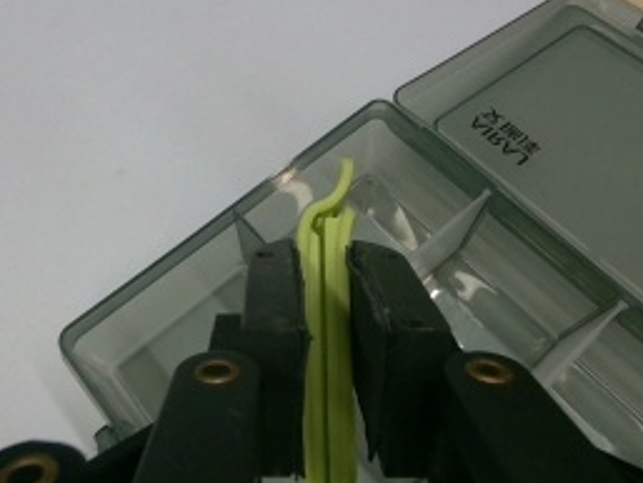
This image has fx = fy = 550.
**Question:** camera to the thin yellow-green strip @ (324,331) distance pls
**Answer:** 91 millimetres

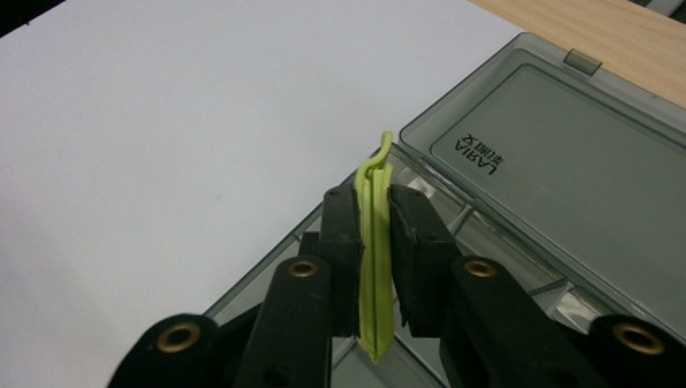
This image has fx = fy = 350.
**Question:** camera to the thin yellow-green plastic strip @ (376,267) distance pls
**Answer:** 87 millimetres

